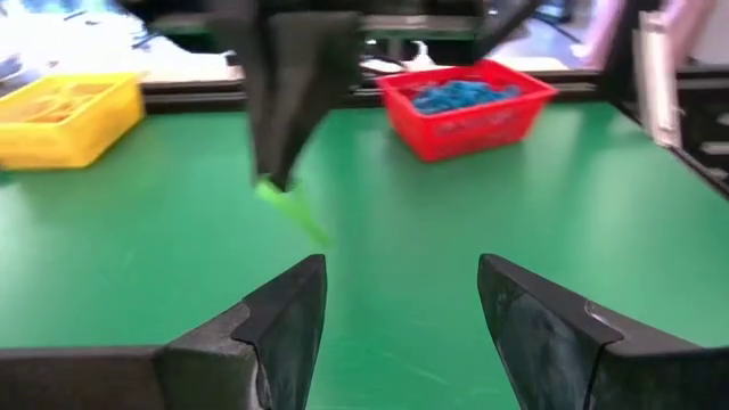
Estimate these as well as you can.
The approach depth from the fingertips to the red basket at [461, 131] is about 263 mm.
The along-axis distance from the fingertips to the yellow basket at [66, 123] works out to 264 mm.
You point straight at the yellow basket at [66, 123] after moving 304 mm left and 12 mm up.
Pointing the fingers straight at the red basket at [461, 131] calls for a shift of 79 mm right and 4 mm up.
